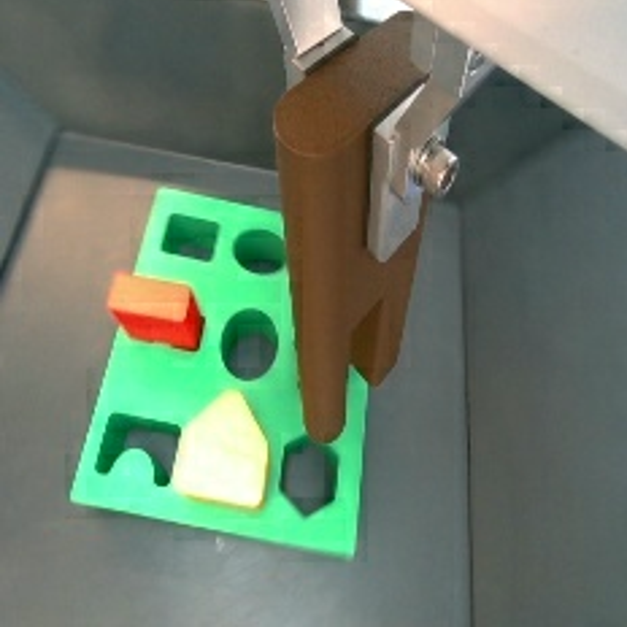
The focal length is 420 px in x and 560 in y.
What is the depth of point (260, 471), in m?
0.303
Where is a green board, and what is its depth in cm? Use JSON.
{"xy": [228, 252], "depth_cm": 41.4}
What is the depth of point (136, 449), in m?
0.346
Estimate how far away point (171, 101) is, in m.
0.463
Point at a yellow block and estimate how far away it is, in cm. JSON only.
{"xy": [222, 455], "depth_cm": 30.3}
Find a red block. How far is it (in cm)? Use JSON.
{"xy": [158, 312], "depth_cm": 33.4}
